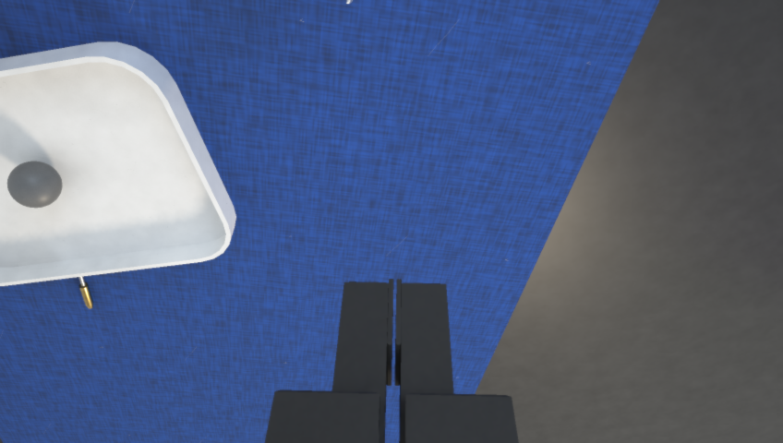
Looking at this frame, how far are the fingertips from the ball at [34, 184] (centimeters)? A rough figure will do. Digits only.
43
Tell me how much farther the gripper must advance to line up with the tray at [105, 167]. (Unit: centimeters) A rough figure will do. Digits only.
29
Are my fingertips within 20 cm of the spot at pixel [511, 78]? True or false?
false
